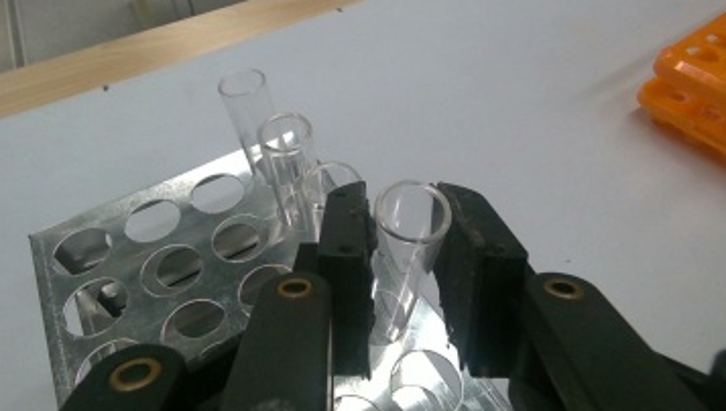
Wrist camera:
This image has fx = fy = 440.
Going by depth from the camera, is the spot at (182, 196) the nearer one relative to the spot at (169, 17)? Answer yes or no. yes
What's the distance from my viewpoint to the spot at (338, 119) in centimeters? 29.3 cm
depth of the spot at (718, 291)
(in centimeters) 21.3 cm
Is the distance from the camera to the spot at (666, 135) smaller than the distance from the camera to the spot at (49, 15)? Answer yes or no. yes
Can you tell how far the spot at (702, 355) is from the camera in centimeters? 19.3 cm
